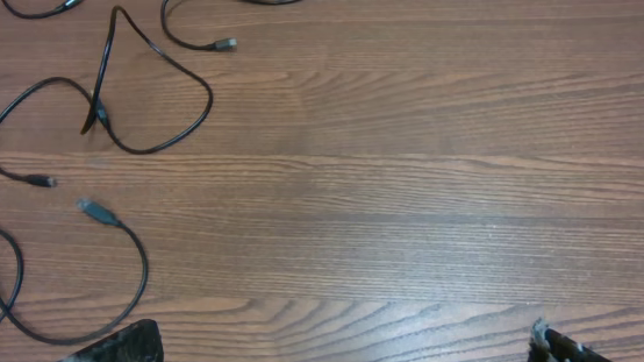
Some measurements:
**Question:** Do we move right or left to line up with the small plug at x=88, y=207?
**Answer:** Left

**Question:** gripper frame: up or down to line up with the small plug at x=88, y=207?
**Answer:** Down

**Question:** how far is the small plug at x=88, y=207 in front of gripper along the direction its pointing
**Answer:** 28.9 cm

